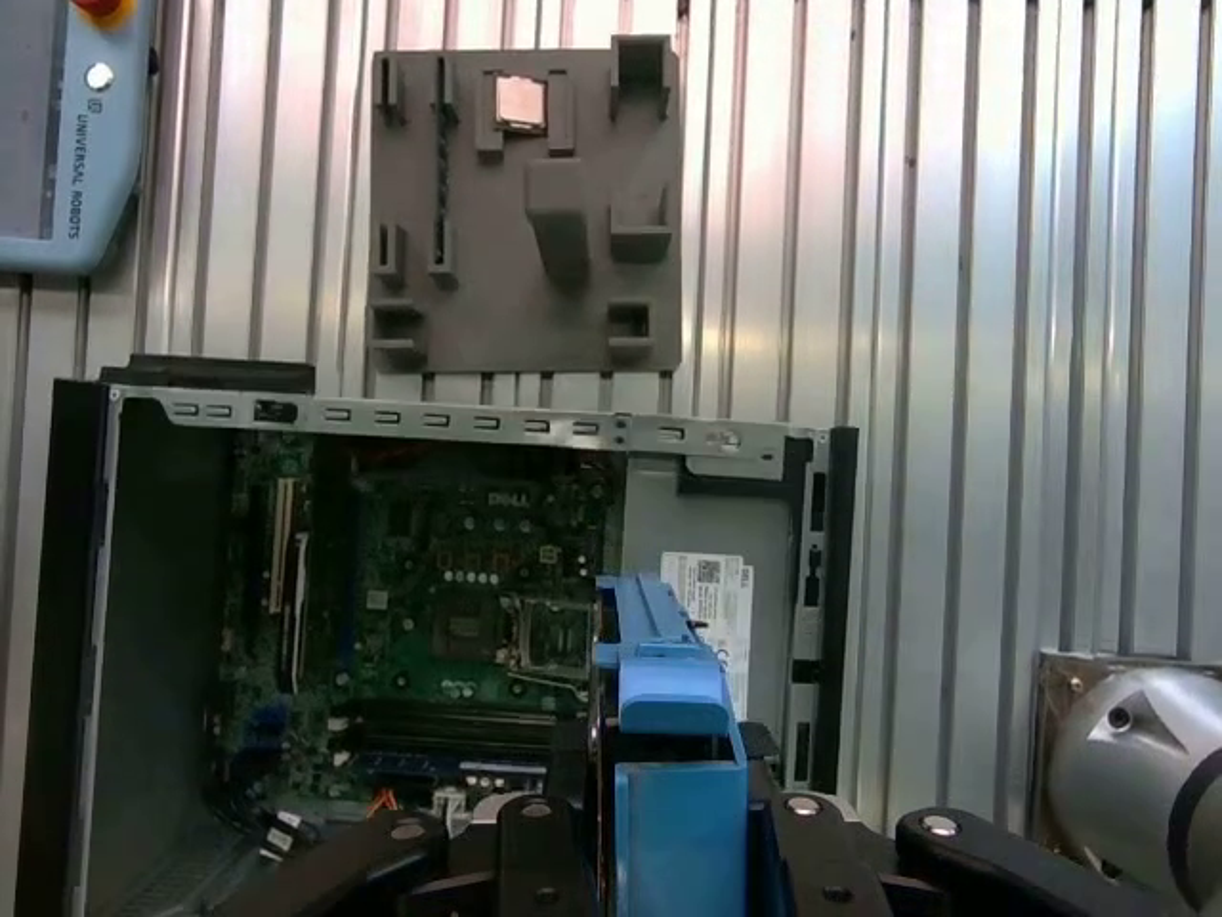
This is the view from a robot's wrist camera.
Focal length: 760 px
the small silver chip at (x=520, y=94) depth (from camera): 498 millimetres
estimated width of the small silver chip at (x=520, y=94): 31 millimetres
